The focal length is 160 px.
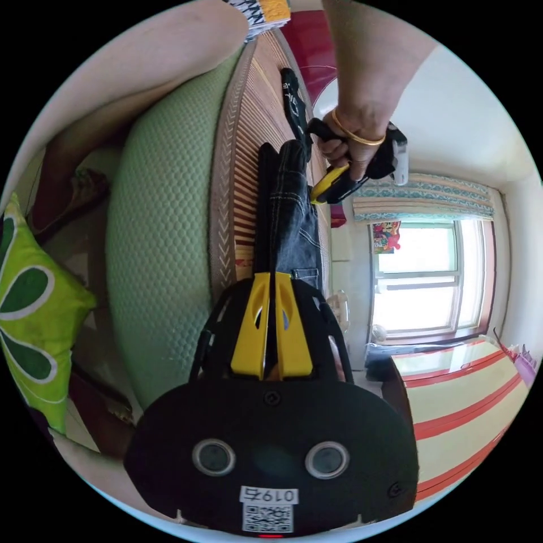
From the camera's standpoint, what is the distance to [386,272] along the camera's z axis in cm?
239.1

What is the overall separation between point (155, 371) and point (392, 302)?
3267mm

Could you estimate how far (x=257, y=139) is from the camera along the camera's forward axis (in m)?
0.260

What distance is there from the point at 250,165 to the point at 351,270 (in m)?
2.500

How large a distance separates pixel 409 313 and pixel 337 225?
215.5 centimetres

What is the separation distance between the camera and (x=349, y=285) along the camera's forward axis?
241.1 centimetres

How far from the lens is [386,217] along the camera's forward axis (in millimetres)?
1977

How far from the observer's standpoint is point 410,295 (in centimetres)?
226.9

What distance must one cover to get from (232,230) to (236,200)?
0.049 m

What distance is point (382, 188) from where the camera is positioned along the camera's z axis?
187.9 cm

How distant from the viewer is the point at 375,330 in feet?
7.865

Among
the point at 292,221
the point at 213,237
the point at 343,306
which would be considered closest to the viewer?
the point at 213,237

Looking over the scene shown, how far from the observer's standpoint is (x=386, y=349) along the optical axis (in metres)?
1.939

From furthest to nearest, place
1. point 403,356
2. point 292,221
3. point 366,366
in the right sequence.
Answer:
point 366,366 > point 403,356 > point 292,221

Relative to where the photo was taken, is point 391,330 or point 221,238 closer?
point 221,238

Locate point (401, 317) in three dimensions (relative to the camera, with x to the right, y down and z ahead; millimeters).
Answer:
(2427, 755, 2345)

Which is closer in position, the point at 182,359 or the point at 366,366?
the point at 182,359

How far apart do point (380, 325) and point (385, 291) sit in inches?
24.51

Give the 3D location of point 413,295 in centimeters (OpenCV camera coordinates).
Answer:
(260.4, 34.7, 224.8)

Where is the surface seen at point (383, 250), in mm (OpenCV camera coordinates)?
(1887, -452, 2310)

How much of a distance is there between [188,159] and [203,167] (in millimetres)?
24

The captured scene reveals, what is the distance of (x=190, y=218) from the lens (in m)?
0.161

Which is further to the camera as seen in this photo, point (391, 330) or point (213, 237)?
point (391, 330)
